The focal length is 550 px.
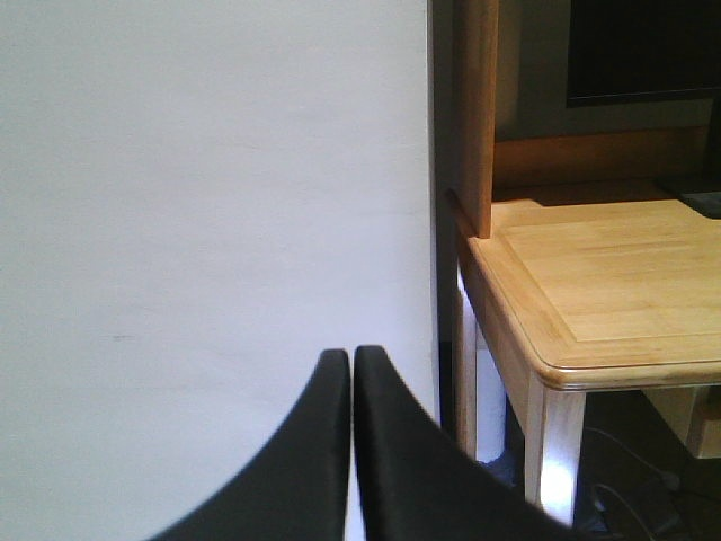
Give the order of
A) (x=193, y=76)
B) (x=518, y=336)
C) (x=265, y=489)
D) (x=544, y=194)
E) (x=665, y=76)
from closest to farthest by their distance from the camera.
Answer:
(x=265, y=489) < (x=518, y=336) < (x=193, y=76) < (x=665, y=76) < (x=544, y=194)

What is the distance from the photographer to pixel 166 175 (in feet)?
2.408

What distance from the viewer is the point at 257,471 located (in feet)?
0.242

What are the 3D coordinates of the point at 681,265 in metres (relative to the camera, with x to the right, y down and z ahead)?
(0.369, 0.022, 0.628)

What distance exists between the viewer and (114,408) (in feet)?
2.878

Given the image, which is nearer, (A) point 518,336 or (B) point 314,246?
(A) point 518,336

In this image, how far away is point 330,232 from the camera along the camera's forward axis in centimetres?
76.3

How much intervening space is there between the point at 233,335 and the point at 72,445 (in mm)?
345

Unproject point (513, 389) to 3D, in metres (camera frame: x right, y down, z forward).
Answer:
(0.169, 0.149, 0.579)

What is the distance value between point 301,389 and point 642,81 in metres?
0.658

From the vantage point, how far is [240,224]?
2.493 feet

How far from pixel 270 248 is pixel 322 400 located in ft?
2.259

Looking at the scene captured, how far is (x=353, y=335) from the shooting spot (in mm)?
824

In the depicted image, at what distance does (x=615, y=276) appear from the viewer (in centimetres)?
61.3

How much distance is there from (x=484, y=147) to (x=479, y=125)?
29 millimetres

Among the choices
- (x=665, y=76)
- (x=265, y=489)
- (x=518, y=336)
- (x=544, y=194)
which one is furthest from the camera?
(x=544, y=194)

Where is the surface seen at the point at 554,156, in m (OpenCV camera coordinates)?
(0.339, -0.148, 0.929)

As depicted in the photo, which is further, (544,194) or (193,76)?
(544,194)

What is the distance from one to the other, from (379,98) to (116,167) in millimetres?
351

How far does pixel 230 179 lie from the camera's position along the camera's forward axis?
73.6 cm

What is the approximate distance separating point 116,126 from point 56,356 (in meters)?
0.372

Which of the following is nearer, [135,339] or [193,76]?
[193,76]

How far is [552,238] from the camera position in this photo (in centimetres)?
72.5
